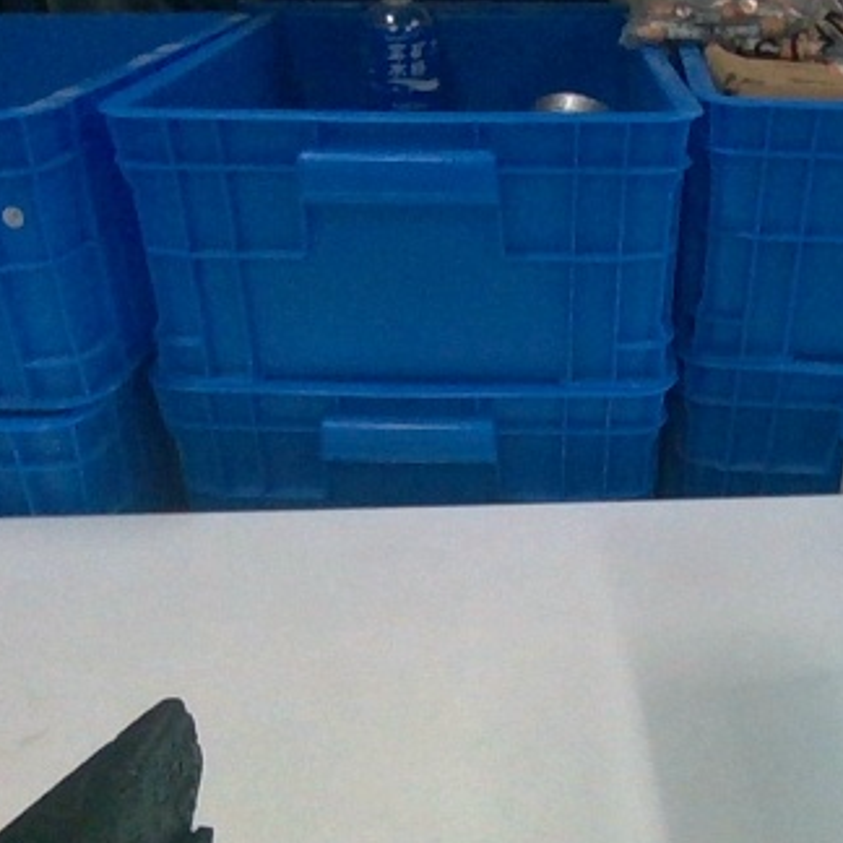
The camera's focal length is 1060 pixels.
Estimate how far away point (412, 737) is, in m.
0.447
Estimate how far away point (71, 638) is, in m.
0.502
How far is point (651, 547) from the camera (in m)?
0.568
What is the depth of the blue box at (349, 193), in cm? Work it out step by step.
Actual span ≈ 29.0 cm
Edges: (135, 192), (676, 197)
Apparent span = √((676 - 135)² + (197 - 192)²) = 541 px
Depth = focal length × actual span / apparent span = 1060 × 29.0 / 541 = 56.8 cm
